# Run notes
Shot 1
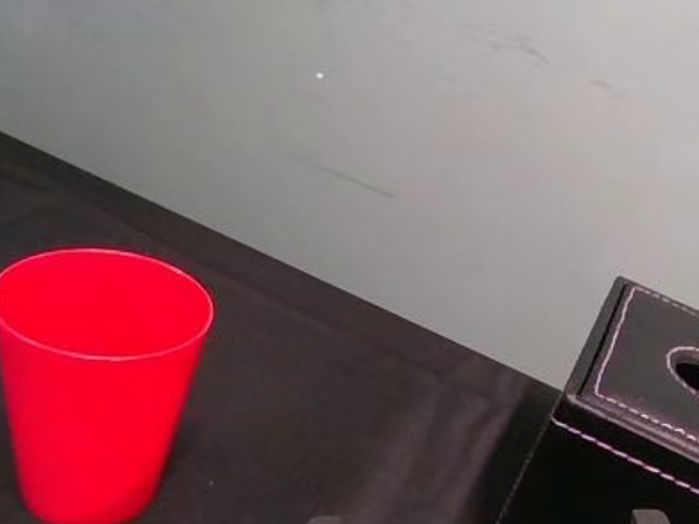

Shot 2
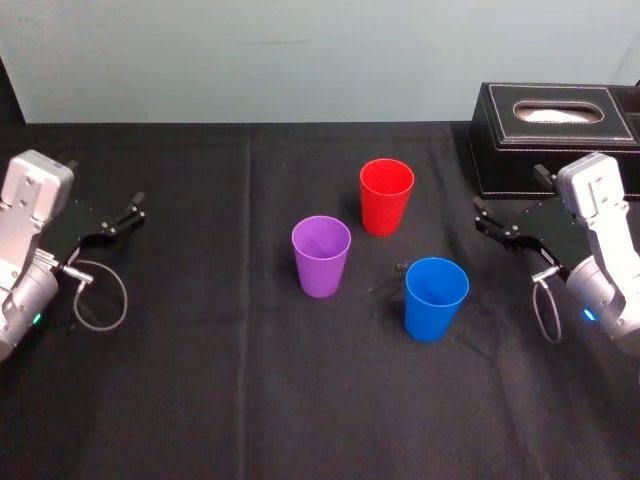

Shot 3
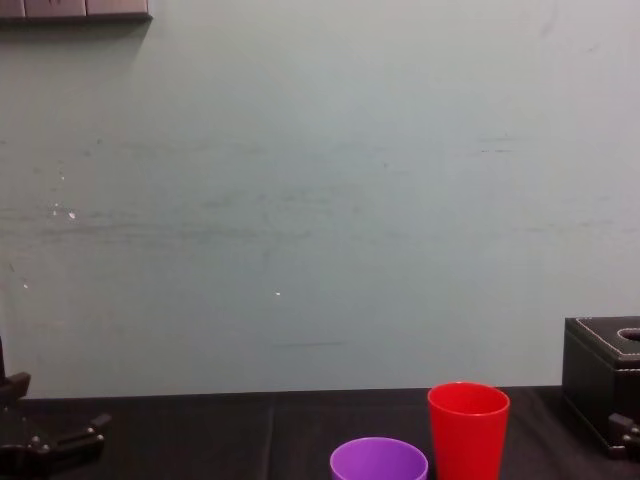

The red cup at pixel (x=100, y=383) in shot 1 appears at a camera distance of 200 mm.
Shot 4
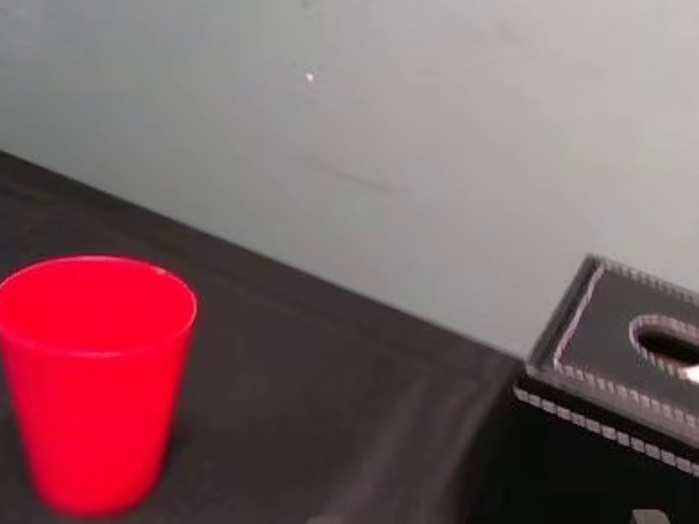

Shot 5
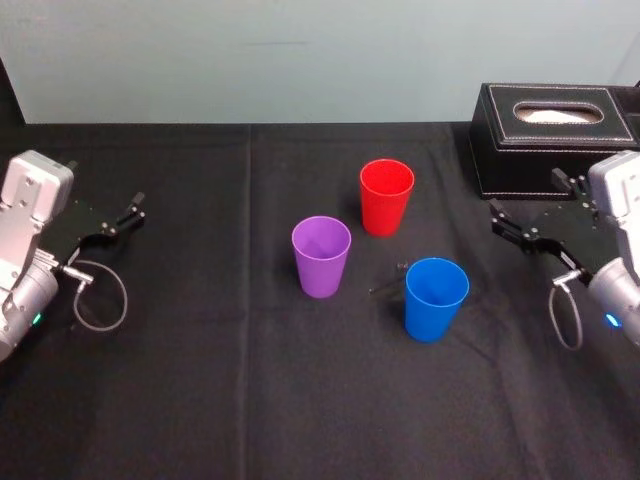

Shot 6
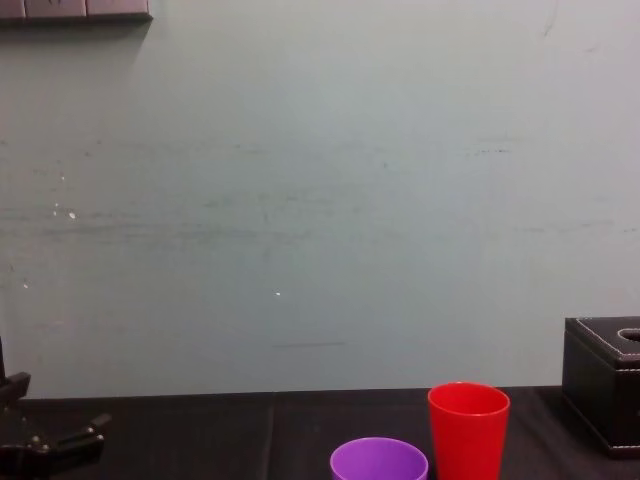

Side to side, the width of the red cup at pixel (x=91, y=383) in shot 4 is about 57 mm.
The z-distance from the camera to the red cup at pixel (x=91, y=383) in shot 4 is 221 mm.
